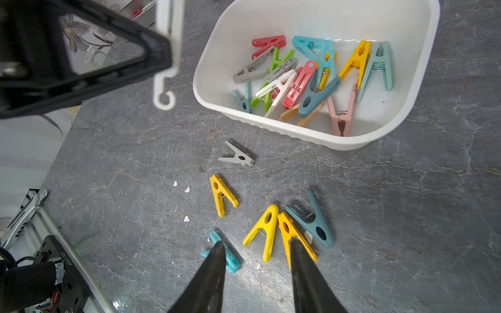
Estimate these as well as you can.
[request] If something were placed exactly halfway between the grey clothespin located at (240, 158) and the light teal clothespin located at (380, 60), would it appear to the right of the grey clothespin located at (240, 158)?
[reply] yes
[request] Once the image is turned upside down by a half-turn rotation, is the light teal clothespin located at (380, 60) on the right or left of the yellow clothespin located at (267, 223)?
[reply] left
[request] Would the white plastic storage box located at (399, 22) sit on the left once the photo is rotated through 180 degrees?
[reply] yes
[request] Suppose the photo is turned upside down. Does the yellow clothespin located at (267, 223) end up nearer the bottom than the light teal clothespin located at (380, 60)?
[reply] no
